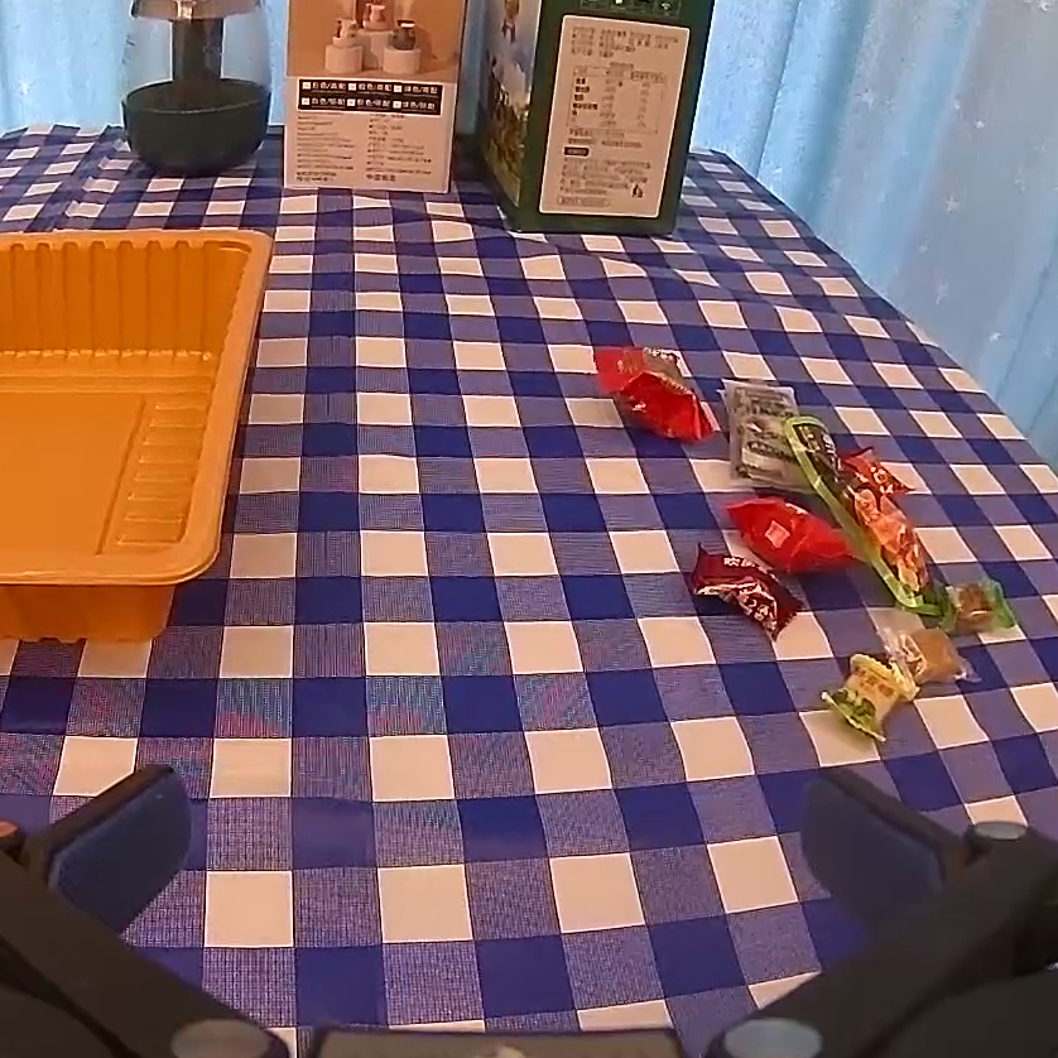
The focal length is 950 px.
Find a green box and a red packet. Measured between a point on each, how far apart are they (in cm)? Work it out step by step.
Green box: at (588, 51), depth ≈ 58.4 cm
Red packet: at (652, 386), depth ≈ 47.8 cm
Gap across the image ≈ 25.9 cm
Depth gap = 58.4 - 47.8 = 10.6 cm
Straight-line distance = √(gap across the image² + depth gap²) = √(25.9² + 10.6²) = 28.0 cm
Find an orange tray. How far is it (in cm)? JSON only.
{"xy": [6, 450], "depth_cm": 42.6}
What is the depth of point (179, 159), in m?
0.697
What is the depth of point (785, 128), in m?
0.937
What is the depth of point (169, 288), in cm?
48.3
